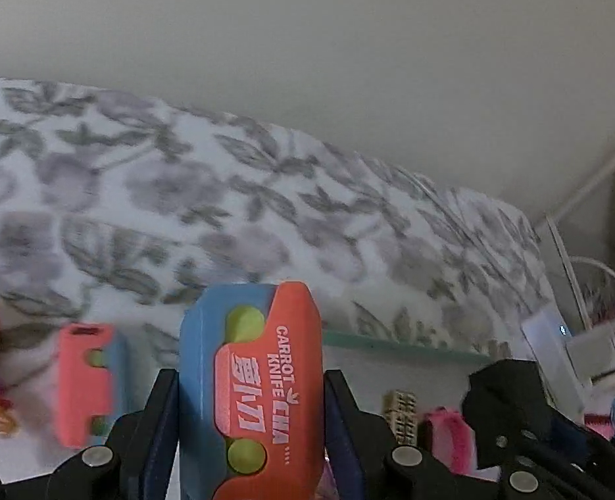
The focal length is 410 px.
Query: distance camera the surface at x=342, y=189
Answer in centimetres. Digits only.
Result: 36.8
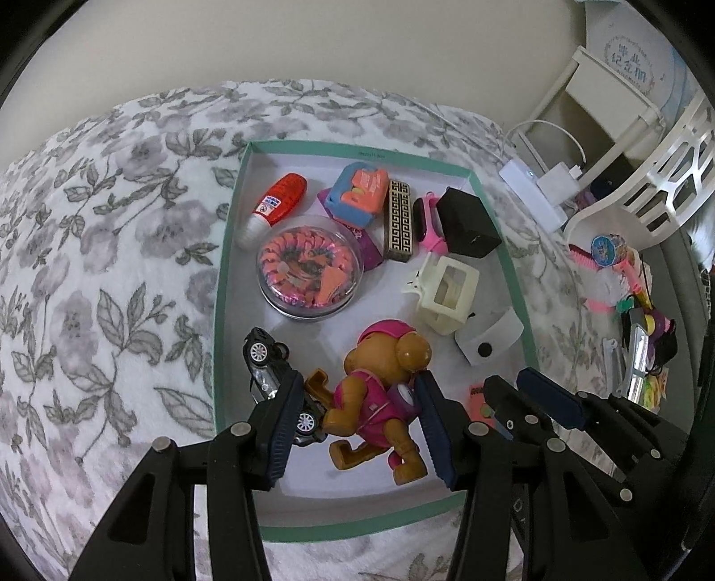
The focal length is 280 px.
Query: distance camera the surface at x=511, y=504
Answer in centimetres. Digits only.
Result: 4.5
